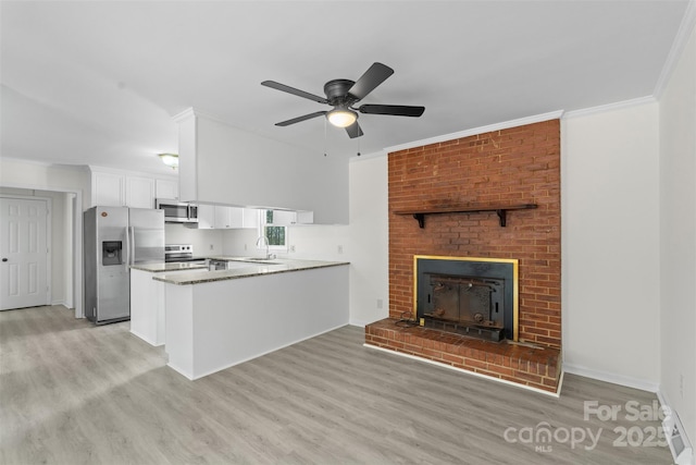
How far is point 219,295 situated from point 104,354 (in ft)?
5.48

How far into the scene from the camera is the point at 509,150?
3449 mm

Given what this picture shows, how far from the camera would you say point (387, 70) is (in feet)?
5.96

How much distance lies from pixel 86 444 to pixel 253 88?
2718 mm

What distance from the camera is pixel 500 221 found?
3.41 metres

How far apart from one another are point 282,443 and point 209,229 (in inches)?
225

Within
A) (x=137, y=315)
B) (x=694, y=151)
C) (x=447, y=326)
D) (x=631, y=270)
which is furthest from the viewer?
(x=137, y=315)

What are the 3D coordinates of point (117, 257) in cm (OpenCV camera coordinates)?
(-358, 39, 510)

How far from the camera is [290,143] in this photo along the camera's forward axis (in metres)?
4.01

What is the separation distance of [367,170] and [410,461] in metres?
3.59

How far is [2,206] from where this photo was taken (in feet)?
19.2

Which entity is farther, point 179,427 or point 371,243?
point 371,243

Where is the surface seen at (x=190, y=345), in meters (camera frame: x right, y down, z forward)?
(-1.45, 1.05, 3.03)

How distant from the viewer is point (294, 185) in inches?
161

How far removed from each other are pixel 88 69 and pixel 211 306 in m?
2.11

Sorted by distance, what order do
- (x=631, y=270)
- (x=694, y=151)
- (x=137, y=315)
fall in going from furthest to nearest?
(x=137, y=315) > (x=631, y=270) > (x=694, y=151)

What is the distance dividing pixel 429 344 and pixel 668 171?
8.01 feet

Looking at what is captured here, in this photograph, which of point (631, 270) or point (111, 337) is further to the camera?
point (111, 337)

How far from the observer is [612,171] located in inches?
117

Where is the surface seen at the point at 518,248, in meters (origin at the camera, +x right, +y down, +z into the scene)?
(1.75, 0.17, 3.38)

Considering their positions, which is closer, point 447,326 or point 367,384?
point 367,384

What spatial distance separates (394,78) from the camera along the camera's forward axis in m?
2.45

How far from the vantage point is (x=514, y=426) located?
7.48ft
